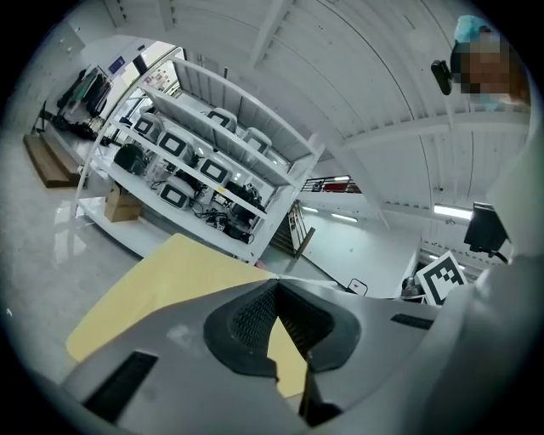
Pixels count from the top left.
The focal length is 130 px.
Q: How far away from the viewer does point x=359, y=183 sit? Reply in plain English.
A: The distance from the camera to point x=359, y=183 is 240.3 centimeters.
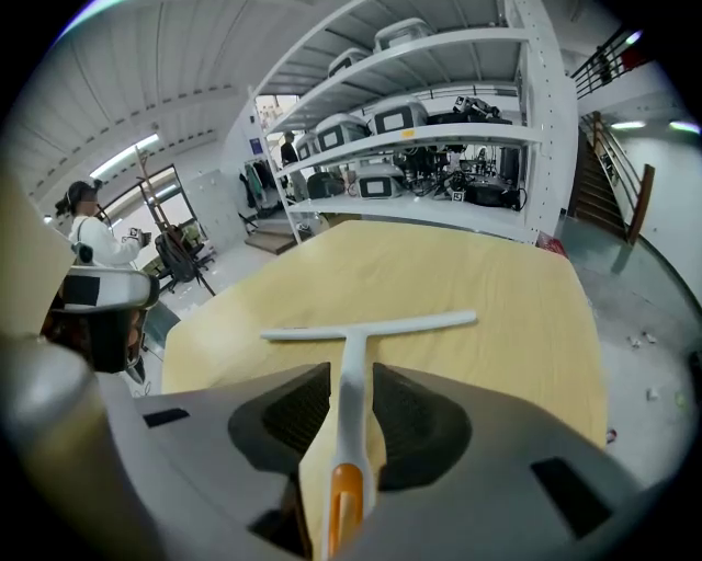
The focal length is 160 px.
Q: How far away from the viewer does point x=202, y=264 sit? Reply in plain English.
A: The distance from the camera to point x=202, y=264 is 283.9 centimeters.
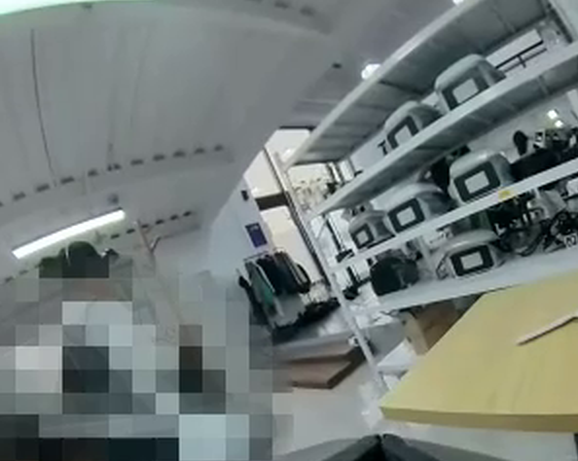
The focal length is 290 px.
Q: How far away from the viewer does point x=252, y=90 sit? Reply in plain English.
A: The distance from the camera to point x=252, y=90 is 289.1 centimeters.
